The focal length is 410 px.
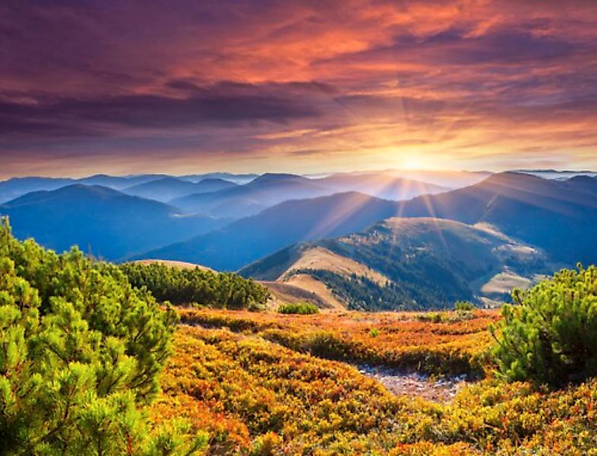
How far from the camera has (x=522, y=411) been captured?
1098cm

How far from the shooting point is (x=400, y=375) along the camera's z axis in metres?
18.7

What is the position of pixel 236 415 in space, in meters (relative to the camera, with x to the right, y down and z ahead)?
(-1.99, 6.02, 13.10)

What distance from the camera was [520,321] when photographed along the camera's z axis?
44.9ft

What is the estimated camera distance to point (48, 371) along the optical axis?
5320mm

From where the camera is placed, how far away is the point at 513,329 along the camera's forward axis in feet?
43.7

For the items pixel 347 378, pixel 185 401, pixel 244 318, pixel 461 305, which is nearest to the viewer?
pixel 185 401

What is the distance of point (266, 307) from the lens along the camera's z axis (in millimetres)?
53875

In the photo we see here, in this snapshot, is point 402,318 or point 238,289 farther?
point 238,289

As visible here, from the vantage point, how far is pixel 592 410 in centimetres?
985

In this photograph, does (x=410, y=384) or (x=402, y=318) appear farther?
(x=402, y=318)

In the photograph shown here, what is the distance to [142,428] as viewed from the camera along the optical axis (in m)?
4.62

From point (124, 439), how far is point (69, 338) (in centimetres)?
248

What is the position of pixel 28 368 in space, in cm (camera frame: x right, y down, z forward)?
(-341, 178, 514)

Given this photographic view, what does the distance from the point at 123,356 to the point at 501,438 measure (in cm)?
932

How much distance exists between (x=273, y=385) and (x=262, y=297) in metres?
43.9

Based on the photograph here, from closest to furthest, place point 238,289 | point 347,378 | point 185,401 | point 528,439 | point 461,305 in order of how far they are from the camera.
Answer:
point 528,439 < point 185,401 < point 347,378 < point 461,305 < point 238,289

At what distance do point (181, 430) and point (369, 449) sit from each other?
7992 millimetres

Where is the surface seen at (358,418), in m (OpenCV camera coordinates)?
(1.91, 6.02, 12.88)

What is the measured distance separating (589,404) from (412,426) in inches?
180

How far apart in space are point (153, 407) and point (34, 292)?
4.72 m

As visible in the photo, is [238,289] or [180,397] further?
[238,289]

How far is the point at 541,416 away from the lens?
10445 mm
